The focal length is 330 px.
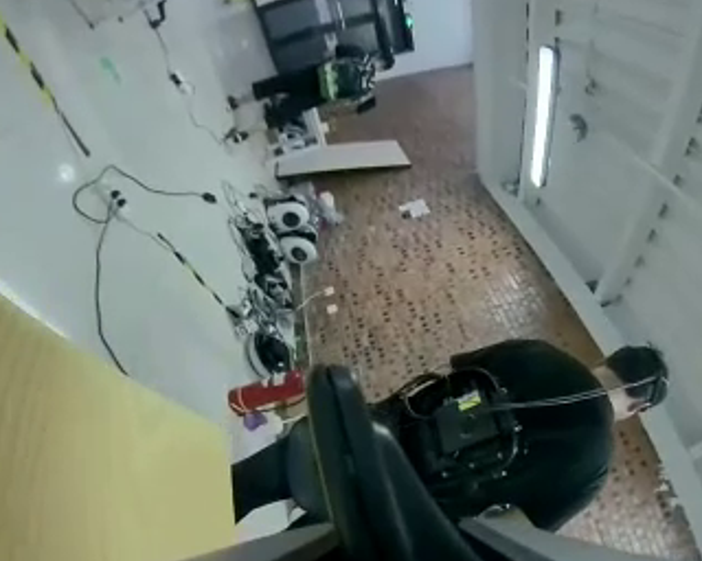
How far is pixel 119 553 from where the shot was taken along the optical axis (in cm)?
12.3

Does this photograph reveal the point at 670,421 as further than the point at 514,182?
No

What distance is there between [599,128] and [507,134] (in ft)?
4.483

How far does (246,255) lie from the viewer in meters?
2.520

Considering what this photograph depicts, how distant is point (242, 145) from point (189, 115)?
42.73 inches

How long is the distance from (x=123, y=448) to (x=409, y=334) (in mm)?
2708

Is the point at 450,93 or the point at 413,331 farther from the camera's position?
the point at 450,93

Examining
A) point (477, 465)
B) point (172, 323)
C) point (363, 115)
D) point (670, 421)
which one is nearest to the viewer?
point (477, 465)

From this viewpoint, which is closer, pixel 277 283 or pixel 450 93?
pixel 277 283

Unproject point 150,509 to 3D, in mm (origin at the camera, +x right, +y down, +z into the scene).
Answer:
(-129, 131, 159)

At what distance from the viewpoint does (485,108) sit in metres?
3.360

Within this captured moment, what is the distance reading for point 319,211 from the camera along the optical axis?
3998 mm

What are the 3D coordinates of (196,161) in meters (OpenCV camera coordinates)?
(-1.004, -0.797, 2.133)

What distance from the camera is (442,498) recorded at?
1.968ft

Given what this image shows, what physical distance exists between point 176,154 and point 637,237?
10.125 ft

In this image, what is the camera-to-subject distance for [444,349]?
2.582 metres

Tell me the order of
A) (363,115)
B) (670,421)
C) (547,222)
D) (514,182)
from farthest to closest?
(363,115) → (514,182) → (547,222) → (670,421)

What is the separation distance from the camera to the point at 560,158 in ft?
9.264

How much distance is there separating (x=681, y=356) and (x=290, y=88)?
154.37 inches

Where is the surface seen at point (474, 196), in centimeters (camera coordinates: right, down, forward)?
(145.3, -106.0, 385.9)

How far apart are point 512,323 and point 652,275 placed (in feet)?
3.952

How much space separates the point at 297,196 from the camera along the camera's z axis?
11.933ft

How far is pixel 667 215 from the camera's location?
5.573ft
